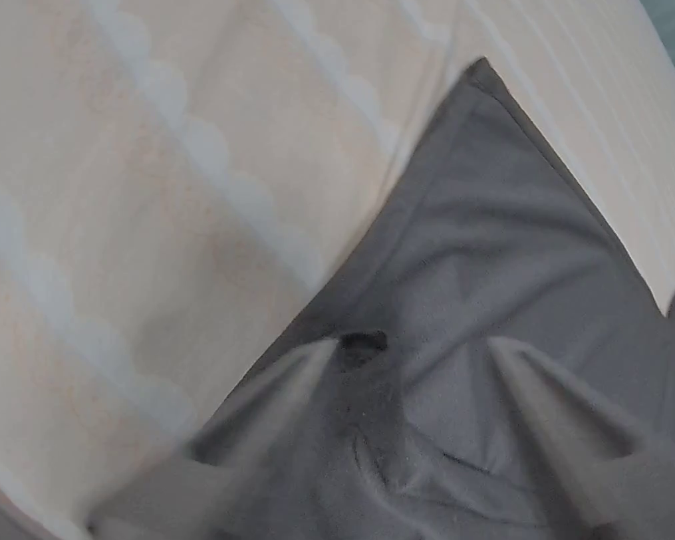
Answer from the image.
- Checking: how far is the surface at (109, 55) from my camera right now (inches)?
- Somewhere near 4.4 inches.
- How much is the distance from the surface at (321, 224) to the surface at (109, 55) (inches)?
- roughly 4.4 inches
- Quick check: how far is the surface at (241, 43) from the surface at (302, 98) (inches)?
- Close to 1.5 inches.
- From this vantage point, how far off is the surface at (241, 43) (inches)?
- Looks like 5.2 inches.
- Please compute the straight-line distance between the surface at (539, 161) and the surface at (672, 323). [inches]
- ~13.1 inches
- the depth at the surface at (302, 98) (inches)?
- Somewhere near 5.7 inches.
- Range to the surface at (321, 224) (inches)?
- About 5.9 inches.
